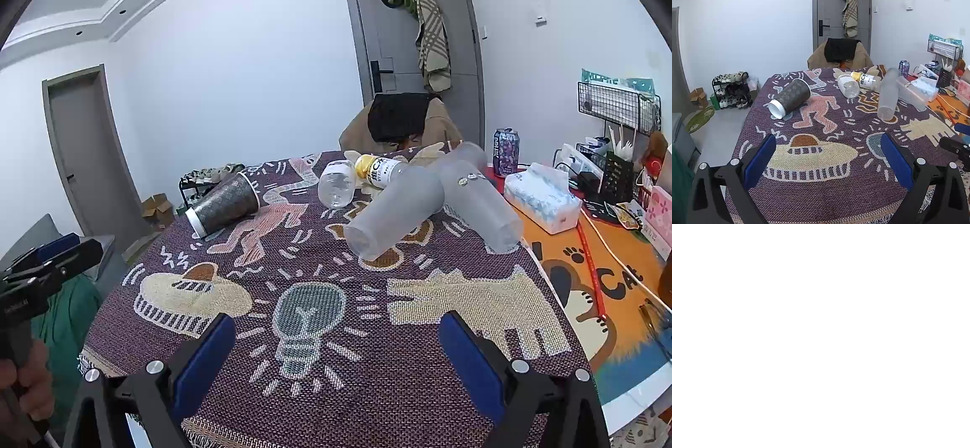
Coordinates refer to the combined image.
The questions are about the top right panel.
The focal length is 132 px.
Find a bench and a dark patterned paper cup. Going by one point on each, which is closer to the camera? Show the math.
Bench: at (849, 185), depth ≈ 20.6 cm
Dark patterned paper cup: at (790, 98), depth ≈ 38.5 cm
Depths: 20.6 < 38.5
Answer: bench
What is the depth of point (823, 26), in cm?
164.3
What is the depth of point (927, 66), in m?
0.756
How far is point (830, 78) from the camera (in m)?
0.659
